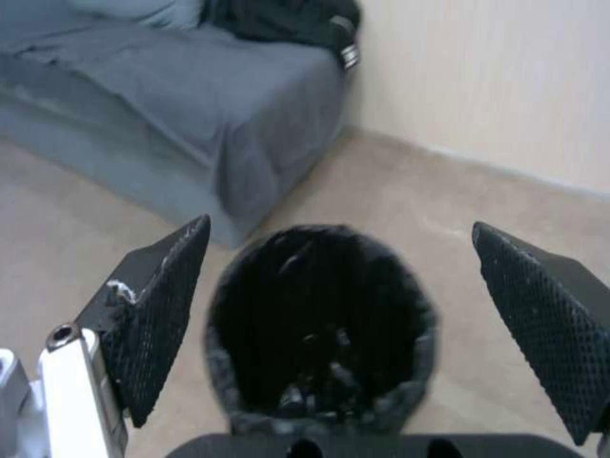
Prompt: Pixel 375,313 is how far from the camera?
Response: Around 17.6in

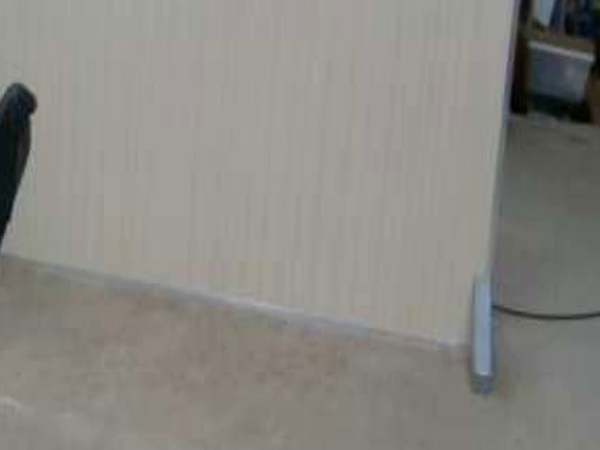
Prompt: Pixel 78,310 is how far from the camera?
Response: Around 49.9in

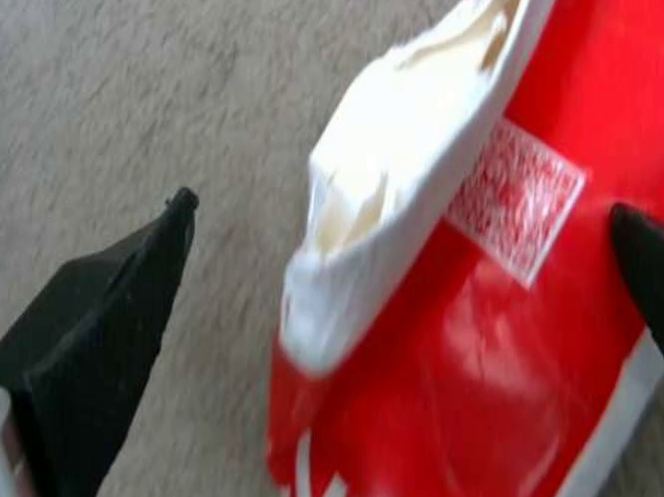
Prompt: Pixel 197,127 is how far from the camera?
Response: Around 7.0in

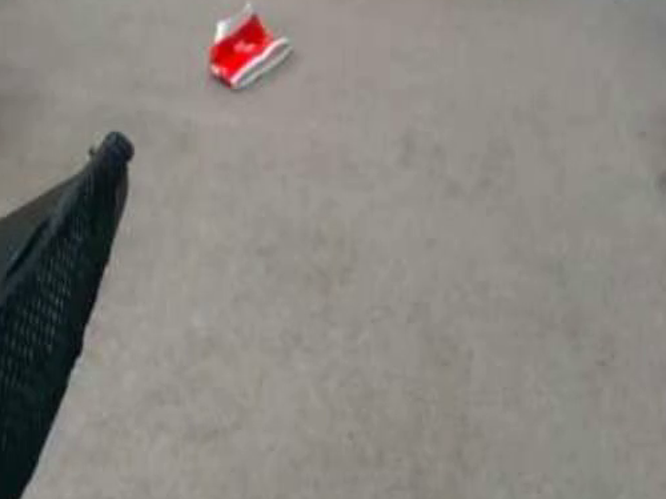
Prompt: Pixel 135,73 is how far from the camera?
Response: Around 40.5in

